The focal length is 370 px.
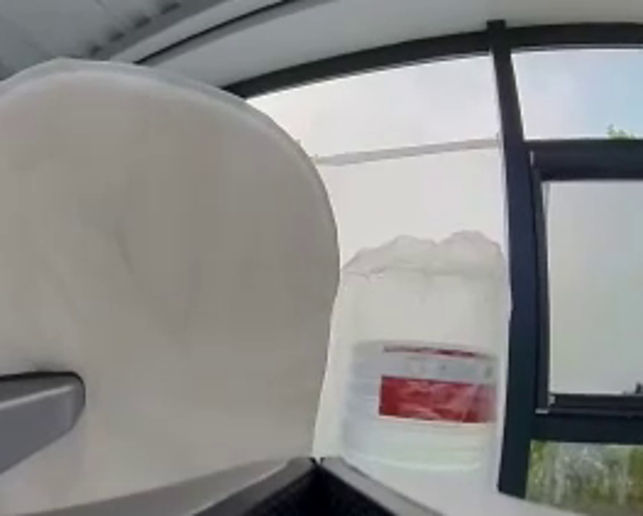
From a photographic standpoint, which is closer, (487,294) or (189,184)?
(189,184)

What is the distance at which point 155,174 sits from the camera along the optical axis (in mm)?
157

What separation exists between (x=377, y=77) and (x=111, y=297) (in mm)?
1703

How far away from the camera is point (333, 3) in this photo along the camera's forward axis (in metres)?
1.403

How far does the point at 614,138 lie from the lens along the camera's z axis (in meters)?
1.028

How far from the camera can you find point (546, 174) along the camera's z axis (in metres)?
1.094

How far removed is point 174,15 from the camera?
1.734m

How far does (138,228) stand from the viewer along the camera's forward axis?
15.2cm

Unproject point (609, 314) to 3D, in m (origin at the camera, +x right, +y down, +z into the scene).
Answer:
(0.850, 0.153, 0.920)

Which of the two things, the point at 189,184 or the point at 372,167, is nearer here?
the point at 189,184

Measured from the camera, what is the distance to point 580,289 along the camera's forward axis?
0.973 meters

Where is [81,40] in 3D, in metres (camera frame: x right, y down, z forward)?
(-1.561, -1.462, 1.998)

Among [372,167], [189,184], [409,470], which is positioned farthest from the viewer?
[372,167]

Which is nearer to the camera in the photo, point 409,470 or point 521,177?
point 409,470

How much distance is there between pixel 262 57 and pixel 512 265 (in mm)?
1520

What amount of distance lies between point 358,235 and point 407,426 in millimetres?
949

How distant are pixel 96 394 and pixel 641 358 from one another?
126.6cm

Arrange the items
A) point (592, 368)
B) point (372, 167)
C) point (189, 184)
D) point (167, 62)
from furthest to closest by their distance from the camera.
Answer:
point (167, 62) > point (372, 167) > point (592, 368) > point (189, 184)

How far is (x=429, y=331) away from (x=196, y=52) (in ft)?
6.185

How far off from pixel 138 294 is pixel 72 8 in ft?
8.676

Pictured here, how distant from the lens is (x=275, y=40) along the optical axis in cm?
162.9

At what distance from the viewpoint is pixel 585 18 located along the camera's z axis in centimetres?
118.1

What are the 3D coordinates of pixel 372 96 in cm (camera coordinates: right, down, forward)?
(22.5, -71.0, 155.4)
